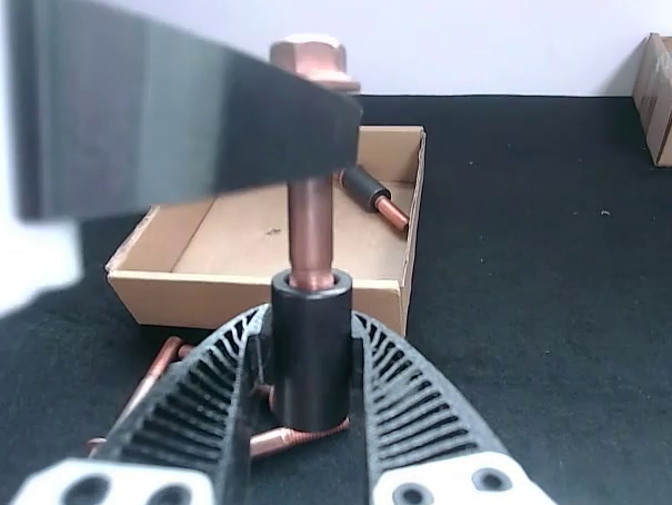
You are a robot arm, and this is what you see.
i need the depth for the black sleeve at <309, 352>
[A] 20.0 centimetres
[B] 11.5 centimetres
[B]

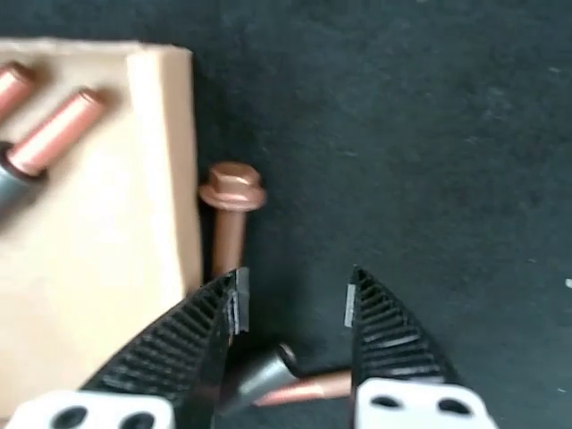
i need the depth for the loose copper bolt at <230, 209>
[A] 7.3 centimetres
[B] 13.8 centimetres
[B]

